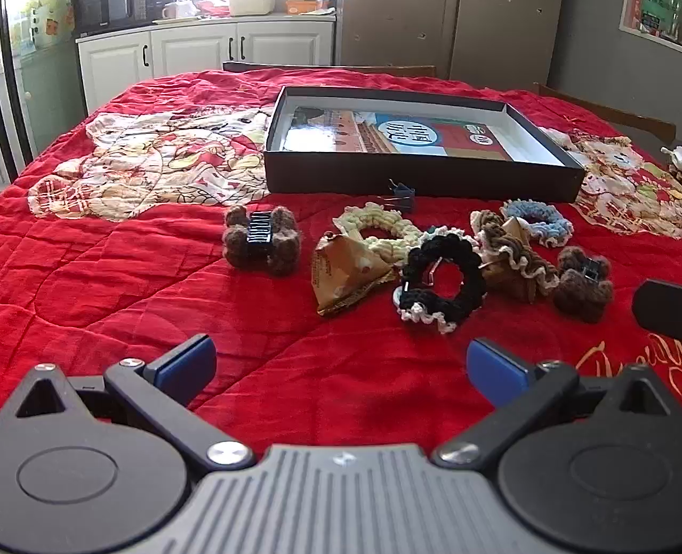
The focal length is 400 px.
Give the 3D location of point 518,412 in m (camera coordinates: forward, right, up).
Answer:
(0.075, 0.037, -0.029)

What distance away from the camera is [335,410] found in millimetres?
188

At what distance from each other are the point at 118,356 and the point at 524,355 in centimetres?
23.1

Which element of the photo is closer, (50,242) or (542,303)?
(542,303)

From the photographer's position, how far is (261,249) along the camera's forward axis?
25.4 centimetres

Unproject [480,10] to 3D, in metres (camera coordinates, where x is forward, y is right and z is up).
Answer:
(1.210, 0.542, 1.016)

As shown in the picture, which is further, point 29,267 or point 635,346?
point 29,267

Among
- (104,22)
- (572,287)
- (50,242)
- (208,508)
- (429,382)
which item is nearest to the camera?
(208,508)

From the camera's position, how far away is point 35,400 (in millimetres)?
73

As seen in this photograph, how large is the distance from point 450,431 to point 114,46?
215.1 centimetres

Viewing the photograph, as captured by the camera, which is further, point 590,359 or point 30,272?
point 30,272

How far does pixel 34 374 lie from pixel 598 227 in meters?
0.420

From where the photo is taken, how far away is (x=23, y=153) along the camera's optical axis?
1.348 meters

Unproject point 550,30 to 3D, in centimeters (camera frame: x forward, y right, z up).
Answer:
(124.4, 87.6, 100.4)

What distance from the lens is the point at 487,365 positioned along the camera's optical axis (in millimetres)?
123

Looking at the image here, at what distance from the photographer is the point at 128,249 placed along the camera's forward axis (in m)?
0.271

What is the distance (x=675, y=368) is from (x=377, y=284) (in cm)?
22.4

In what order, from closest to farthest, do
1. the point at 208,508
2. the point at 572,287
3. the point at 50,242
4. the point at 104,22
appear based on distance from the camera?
the point at 208,508 < the point at 572,287 < the point at 50,242 < the point at 104,22

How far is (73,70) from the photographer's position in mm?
1616

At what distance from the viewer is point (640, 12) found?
32.32 inches

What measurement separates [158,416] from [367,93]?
49.7 centimetres

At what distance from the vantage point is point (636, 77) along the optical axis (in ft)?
3.082

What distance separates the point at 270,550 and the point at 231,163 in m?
0.384
